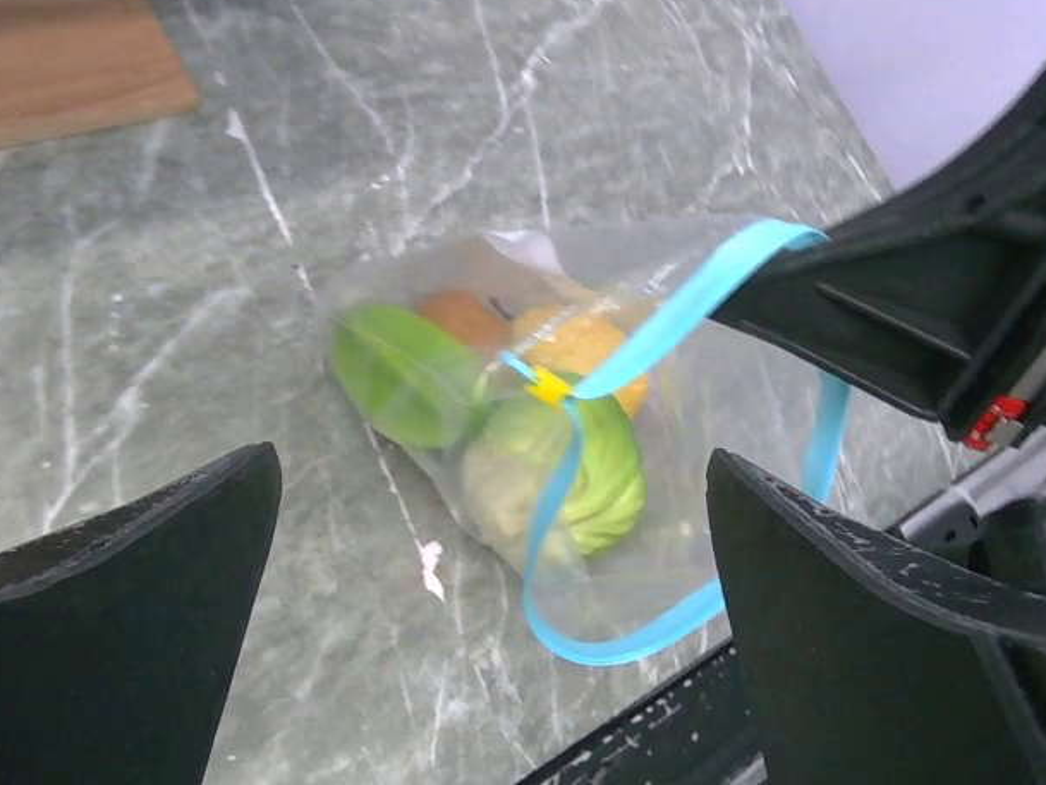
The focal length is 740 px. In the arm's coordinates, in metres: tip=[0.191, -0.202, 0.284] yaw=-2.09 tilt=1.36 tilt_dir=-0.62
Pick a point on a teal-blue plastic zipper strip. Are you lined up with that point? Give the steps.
Teal-blue plastic zipper strip: at (773, 236)
Where the gripper would land, going straight down: (281, 621)
Gap right in the picture ≈ 0.093 m
Gap up in the picture ≈ 0.090 m
Picture right, in the arm's axes = (cos(yaw), sin(yaw)) = (cos(-2.09), sin(-2.09)) = (-0.496, -0.868)
Picture up, in the arm's axes = (-sin(yaw), cos(yaw)) = (0.868, -0.496)
Move = gap right · picture right + gap up · picture up = 0.093 · (-0.496, -0.868) + 0.090 · (0.868, -0.496) = (0.032, -0.125) m
Goal = tip + move = (0.191, -0.202) + (0.032, -0.125) = (0.223, -0.327) m
Distance to move = √(0.032² + (-0.125)²) = 0.129 m
Lined up (within 0.02 m)? 0.129 ≥ 0.02, so no
